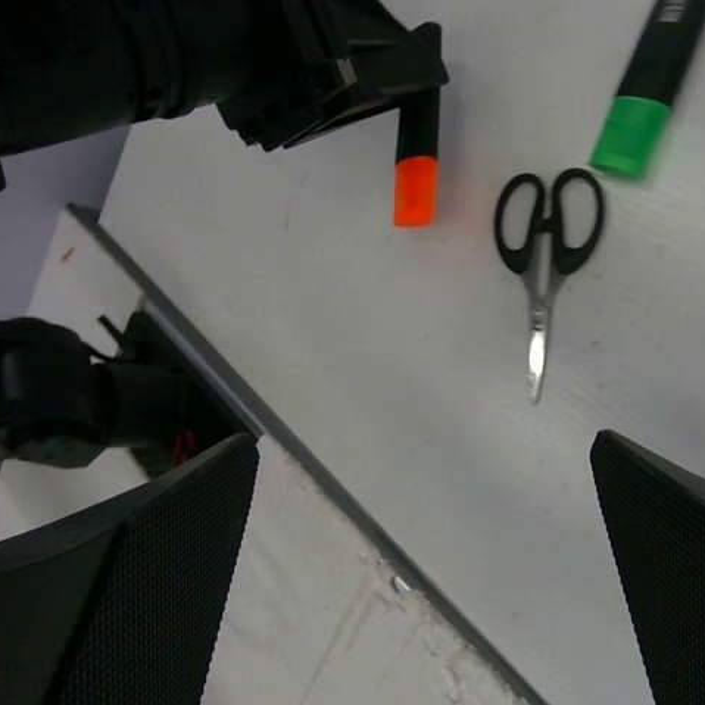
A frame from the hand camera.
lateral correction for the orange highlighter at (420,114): left: 0.004 m
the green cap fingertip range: 0.188 m
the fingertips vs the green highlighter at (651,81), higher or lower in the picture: lower
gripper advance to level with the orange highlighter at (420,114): 0.205 m
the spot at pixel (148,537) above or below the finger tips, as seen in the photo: below
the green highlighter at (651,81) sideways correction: right: 0.099 m
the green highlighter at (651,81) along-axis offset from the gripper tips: 0.175 m
